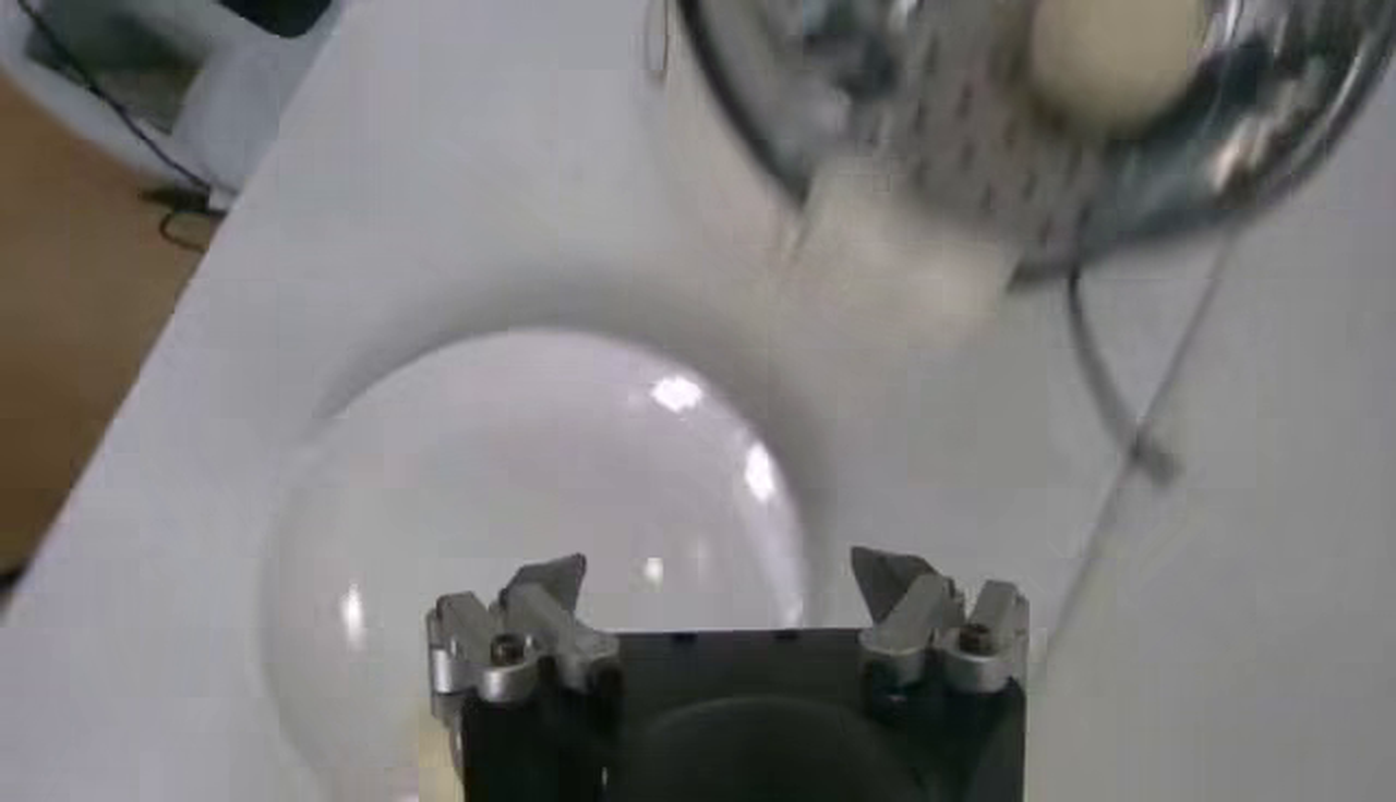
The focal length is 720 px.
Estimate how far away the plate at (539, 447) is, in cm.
39.9
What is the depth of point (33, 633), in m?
0.380
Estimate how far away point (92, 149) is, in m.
1.018
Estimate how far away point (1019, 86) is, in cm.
32.9
